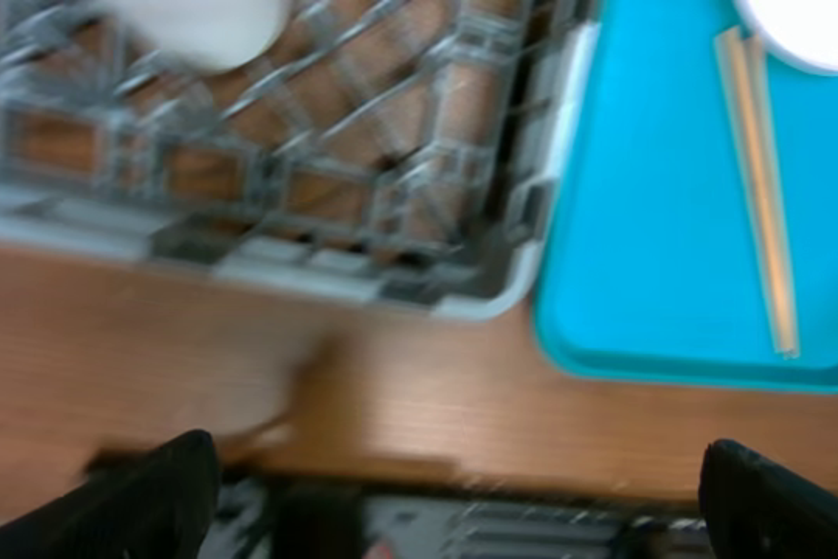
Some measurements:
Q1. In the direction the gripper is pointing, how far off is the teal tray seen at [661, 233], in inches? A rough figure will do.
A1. 10

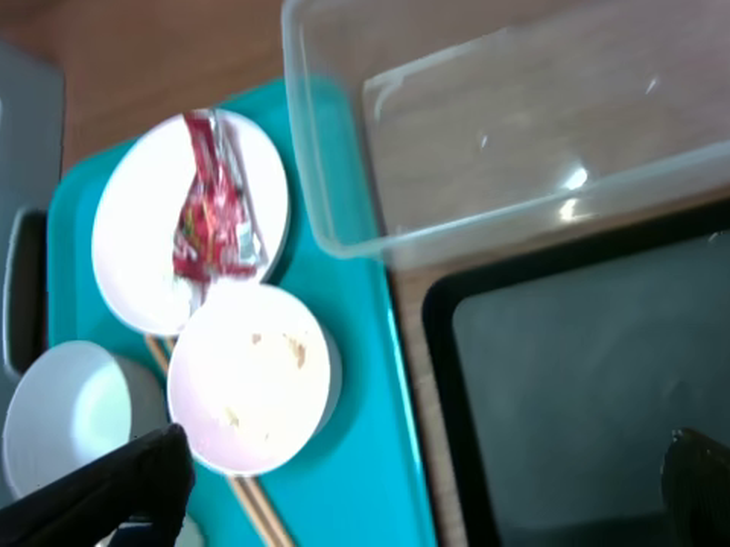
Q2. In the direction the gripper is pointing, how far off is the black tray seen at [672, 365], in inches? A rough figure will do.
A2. 7

